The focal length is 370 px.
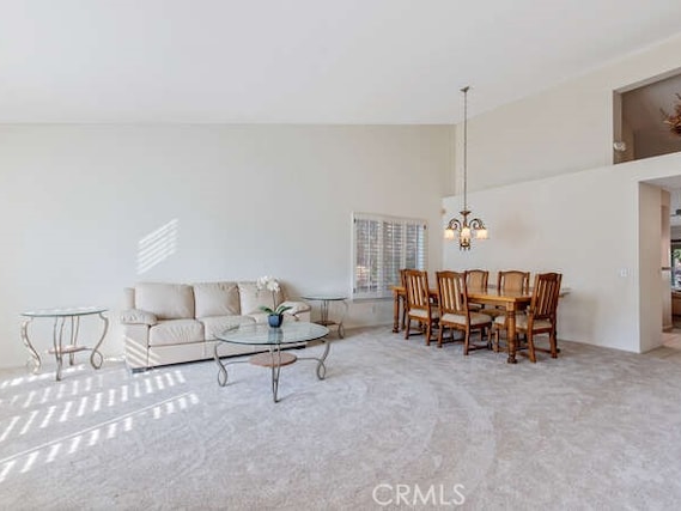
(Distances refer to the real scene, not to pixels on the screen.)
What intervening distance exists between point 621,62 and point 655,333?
3.65m

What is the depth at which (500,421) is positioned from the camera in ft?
8.74

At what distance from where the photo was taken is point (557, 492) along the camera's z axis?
1870 mm

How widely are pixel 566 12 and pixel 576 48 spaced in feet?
3.50

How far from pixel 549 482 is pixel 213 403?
236 cm

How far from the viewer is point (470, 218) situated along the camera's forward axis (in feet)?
22.9

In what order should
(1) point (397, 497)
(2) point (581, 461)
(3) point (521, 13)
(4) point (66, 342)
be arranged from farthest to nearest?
(4) point (66, 342)
(3) point (521, 13)
(2) point (581, 461)
(1) point (397, 497)

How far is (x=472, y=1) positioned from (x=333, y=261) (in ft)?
12.5

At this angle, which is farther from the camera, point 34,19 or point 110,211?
point 110,211

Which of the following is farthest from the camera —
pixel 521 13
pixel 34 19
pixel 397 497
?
pixel 521 13

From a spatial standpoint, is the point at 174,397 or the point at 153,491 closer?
the point at 153,491

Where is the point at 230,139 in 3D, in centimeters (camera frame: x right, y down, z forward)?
(-157, -165, 521)

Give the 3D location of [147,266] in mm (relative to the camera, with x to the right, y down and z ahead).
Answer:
(-2474, 138, 4673)

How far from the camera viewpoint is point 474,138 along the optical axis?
7.05 m

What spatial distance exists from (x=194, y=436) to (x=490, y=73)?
531 centimetres

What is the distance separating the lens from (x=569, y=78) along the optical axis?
217 inches

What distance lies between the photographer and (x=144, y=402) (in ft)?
9.89

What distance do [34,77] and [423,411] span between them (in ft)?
14.6

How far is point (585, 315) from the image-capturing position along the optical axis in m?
5.21

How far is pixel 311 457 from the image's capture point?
2159mm

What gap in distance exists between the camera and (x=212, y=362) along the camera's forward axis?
13.8 ft

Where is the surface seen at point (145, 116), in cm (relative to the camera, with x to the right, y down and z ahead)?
(-240, -170, 448)

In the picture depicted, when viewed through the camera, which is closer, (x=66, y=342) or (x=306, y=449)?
(x=306, y=449)
